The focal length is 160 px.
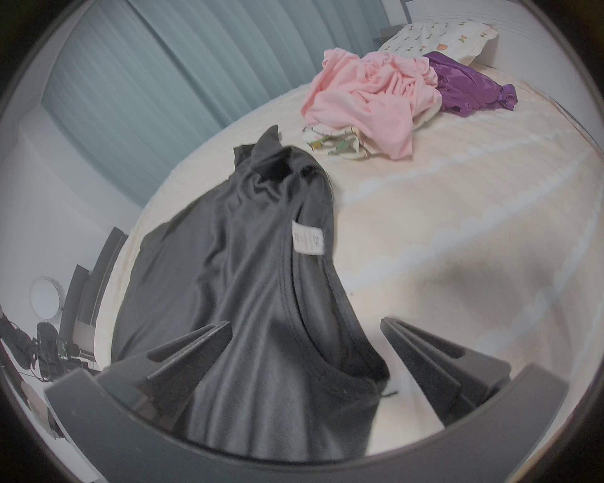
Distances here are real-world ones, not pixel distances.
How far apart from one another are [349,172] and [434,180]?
0.286 feet

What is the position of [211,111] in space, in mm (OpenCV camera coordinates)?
(-760, -1101, 1033)

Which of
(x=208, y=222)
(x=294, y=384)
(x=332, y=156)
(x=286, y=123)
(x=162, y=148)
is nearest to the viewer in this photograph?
(x=294, y=384)

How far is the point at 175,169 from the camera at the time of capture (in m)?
0.998

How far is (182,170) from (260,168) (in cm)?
87.9

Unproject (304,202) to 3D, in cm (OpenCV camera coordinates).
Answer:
(0.3, -3.7, 15.1)

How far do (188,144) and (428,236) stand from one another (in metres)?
1.877

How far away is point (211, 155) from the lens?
540 millimetres

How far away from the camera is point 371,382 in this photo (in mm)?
71

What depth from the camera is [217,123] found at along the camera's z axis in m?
1.116

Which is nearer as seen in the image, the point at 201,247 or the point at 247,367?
the point at 247,367

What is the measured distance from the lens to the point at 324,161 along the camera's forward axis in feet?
0.635

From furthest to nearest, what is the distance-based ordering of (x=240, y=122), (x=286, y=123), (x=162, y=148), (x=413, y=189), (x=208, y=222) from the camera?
(x=162, y=148) → (x=240, y=122) → (x=286, y=123) → (x=208, y=222) → (x=413, y=189)

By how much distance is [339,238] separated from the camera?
131 millimetres

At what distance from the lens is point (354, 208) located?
0.459 feet

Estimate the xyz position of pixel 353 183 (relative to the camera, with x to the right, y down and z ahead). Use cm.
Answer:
(5.3, -5.9, 15.6)

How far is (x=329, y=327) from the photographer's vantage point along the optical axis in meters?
0.094

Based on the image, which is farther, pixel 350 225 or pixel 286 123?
pixel 286 123

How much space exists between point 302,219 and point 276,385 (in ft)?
0.420

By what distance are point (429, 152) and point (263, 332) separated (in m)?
0.241

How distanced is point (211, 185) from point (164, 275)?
0.217 metres

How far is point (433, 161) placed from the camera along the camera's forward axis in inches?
5.13
